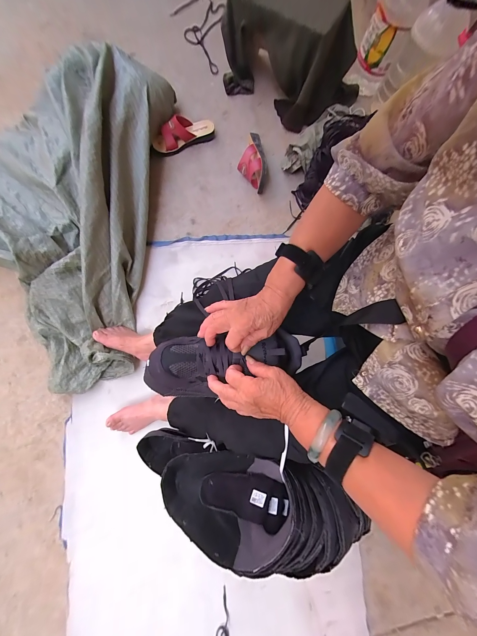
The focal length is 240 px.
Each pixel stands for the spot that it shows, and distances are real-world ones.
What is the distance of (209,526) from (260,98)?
1420 mm

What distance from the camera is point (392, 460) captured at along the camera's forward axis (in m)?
0.243

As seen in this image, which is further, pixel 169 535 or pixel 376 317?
pixel 169 535

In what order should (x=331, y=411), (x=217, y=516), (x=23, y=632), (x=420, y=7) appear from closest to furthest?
(x=331, y=411)
(x=217, y=516)
(x=23, y=632)
(x=420, y=7)

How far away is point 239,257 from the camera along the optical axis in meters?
0.810

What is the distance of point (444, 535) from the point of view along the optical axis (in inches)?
7.46

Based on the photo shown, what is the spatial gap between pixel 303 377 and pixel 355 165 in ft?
0.971

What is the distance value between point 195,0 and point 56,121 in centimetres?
131.2

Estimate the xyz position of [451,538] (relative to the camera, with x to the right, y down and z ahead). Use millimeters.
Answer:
(167, 173, 187)

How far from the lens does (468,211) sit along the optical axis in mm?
183

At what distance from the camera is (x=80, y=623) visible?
0.614 metres

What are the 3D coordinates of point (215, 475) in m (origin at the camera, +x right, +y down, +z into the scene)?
(-0.044, 0.297, 0.452)

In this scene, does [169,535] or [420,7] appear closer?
[169,535]

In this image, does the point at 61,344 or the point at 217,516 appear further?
the point at 61,344

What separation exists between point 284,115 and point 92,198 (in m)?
0.748

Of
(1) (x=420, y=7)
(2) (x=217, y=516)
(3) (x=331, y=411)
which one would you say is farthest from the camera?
(1) (x=420, y=7)

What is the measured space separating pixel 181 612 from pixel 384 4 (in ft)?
6.207

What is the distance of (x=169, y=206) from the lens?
858mm

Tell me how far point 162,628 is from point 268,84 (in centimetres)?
183.5

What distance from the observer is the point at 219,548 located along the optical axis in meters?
0.399

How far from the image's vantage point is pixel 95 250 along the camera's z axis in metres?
0.677

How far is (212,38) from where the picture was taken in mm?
1099

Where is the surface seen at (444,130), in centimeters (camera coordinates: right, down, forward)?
(17.9, -16.3, 20.8)
